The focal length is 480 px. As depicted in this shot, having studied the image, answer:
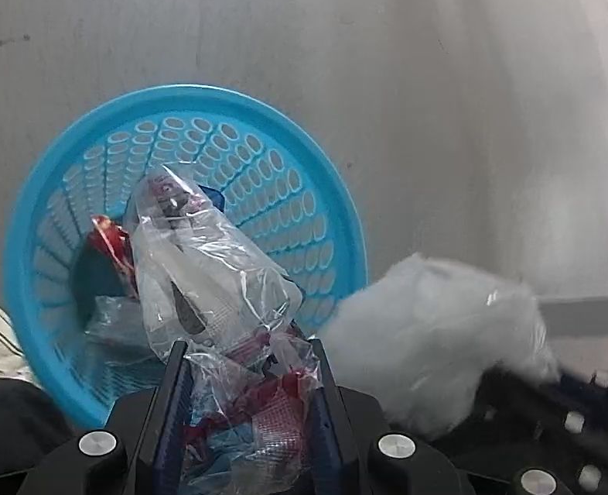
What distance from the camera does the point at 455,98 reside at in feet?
2.66

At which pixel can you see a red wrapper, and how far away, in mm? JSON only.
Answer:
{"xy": [109, 240], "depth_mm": 443}

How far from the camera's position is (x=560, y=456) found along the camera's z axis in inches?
4.95

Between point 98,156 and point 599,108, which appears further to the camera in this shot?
point 599,108

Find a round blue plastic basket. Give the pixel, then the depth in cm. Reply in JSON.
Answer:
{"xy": [316, 179], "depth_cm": 36.9}

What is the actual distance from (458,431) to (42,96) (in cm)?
55.2

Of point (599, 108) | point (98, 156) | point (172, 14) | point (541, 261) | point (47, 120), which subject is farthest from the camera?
point (599, 108)

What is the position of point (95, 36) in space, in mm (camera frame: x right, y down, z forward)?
(-261, -273, 524)

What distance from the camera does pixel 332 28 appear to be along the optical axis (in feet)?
2.29

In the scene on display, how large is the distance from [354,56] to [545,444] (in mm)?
683

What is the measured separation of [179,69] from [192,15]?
0.300 feet

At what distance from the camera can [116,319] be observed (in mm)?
417

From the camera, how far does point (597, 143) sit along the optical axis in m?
1.09

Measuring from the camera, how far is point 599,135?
110.8 cm

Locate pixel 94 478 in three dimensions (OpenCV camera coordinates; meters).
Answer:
(-0.037, 0.042, 0.073)

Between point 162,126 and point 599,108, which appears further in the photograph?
point 599,108

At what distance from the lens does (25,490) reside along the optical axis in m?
0.07

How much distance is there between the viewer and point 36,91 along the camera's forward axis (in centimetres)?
48.3

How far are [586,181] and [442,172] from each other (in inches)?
21.22
